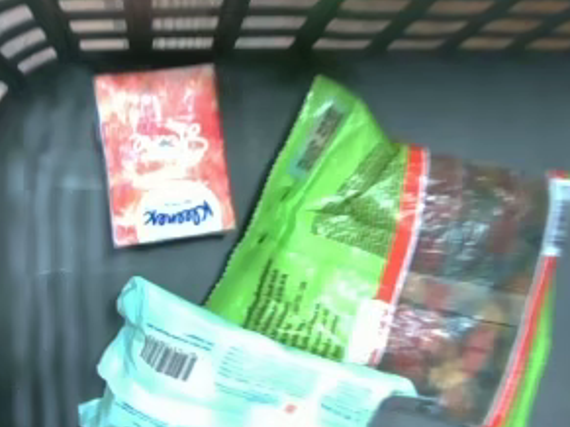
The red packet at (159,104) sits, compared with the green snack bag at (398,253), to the left in the photo.
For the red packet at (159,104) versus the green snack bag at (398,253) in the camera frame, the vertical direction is up.
